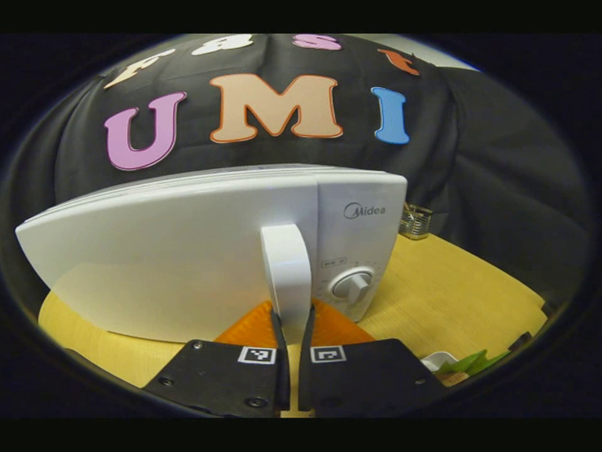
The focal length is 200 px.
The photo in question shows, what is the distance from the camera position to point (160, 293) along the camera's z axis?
0.423 feet

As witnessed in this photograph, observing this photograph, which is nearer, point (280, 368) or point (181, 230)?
point (280, 368)

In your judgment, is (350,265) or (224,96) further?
(224,96)

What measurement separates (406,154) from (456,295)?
0.524 meters

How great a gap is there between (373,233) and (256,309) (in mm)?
111

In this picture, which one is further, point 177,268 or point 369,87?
point 369,87

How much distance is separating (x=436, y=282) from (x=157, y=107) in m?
0.844

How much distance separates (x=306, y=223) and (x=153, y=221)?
103 millimetres

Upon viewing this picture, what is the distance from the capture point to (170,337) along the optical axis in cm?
15.7

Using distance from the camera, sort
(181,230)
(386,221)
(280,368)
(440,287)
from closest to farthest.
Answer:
(280,368) → (181,230) → (386,221) → (440,287)

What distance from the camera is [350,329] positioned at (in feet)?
0.337

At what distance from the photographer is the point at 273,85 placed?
427 mm

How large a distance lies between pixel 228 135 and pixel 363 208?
47.8 cm

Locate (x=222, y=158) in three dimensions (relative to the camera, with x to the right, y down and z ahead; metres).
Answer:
(-0.212, -0.210, 0.487)

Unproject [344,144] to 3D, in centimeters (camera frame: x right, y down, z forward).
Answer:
(12.8, -26.8, 53.0)

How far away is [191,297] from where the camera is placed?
0.447 feet

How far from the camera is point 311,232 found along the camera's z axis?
0.442ft

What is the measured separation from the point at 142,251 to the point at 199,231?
2.09 inches

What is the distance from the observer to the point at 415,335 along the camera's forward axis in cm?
20.7

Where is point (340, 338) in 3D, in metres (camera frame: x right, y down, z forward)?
(0.022, 0.070, 0.093)

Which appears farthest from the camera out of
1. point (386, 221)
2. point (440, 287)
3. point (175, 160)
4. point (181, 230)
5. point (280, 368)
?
point (175, 160)

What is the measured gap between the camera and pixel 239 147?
0.488 meters

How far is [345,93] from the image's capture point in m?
0.460
